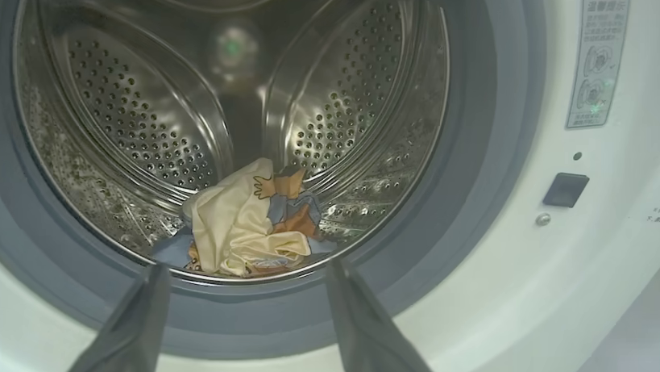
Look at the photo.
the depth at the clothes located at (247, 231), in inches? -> 14.4 in.
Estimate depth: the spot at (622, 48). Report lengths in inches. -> 8.5 in or so.
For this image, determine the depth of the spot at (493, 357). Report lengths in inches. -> Depth: 12.0 in.
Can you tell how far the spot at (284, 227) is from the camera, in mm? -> About 379 mm.
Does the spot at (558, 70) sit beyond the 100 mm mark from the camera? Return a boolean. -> true
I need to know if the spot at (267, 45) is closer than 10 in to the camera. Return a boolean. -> false
